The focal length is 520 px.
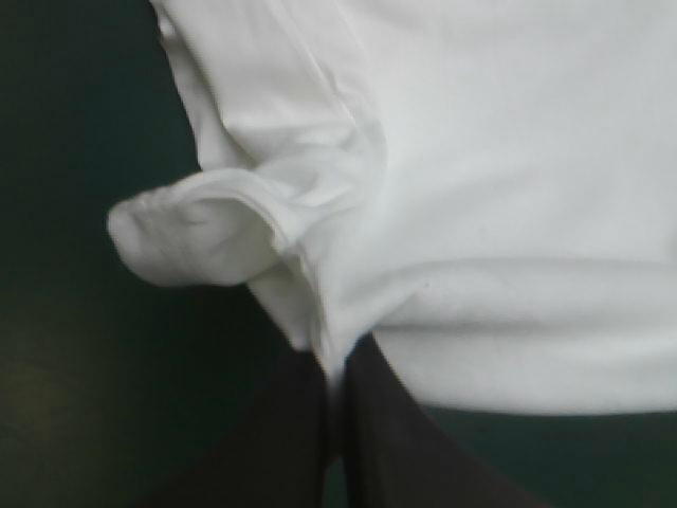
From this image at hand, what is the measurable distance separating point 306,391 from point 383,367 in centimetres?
1.7

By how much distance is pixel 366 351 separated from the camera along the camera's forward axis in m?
0.10

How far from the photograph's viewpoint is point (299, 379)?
0.09 m

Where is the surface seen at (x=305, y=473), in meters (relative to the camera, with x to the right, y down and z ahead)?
(-0.004, 0.031, 0.066)

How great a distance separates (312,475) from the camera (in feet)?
0.22

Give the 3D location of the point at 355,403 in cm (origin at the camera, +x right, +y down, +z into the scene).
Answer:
(0.4, 2.9, 8.6)

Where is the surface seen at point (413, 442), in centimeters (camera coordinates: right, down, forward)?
(1.1, 3.0, 7.3)

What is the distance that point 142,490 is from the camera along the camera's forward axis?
218mm

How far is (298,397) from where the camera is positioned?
0.282ft

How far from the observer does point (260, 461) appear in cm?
6.8

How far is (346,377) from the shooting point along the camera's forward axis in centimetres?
9.6

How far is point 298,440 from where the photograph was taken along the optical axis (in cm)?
7.3

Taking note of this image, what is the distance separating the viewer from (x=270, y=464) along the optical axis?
6.7 centimetres
